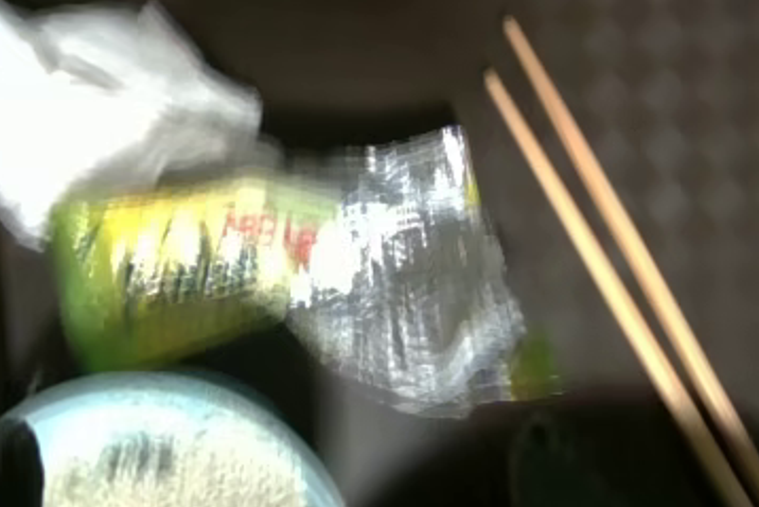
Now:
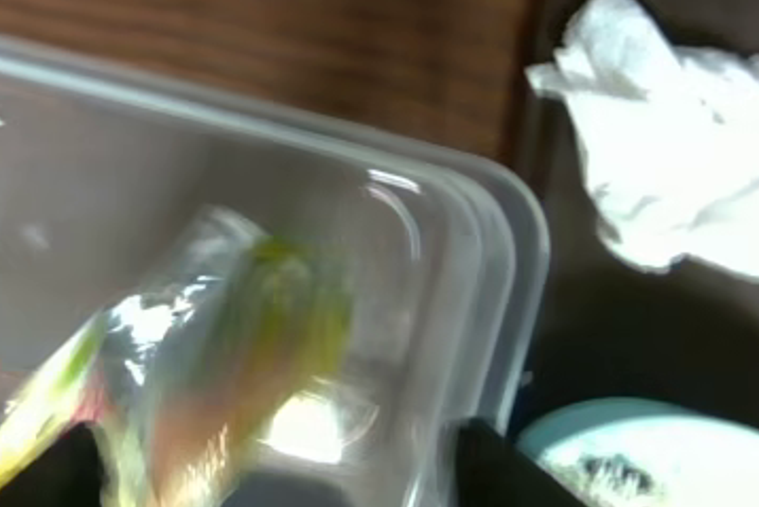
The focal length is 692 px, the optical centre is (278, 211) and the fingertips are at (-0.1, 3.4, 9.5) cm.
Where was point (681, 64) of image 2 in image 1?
[32, 33]
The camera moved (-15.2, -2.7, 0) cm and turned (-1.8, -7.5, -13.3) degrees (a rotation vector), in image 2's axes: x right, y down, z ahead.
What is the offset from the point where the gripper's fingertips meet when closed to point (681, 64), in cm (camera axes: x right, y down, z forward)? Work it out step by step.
Same point in image 1: (32, 33)
Lens distortion: small
Corrected for the turn = (32, 33) rotated by (1.8, 7.5, 13.3) degrees = (176, -24)
Shift in x = 176 - 681 = -505 px
Pixels from centre = 176 - 278 = -102 px
Depth = (focal length * move right - pixels from centre * move ahead) / shift = (692 * (-15.2) - (-102) * 0) / (-505) = (-10518.4 - 0) / (-505) = -10518.4 / (-505) = 20.8 cm
Right of the camera ~ 12.3 cm
Down from the camera ~ -4.5 cm
From the fingertips = (right, down, depth) - fingertips = (12.3, -4.5, 20.8) - (-0.1, 3.4, 9.5) = (12.4, -7.9, 11.3) cm
If I closed now, would that point be between the fingertips? no
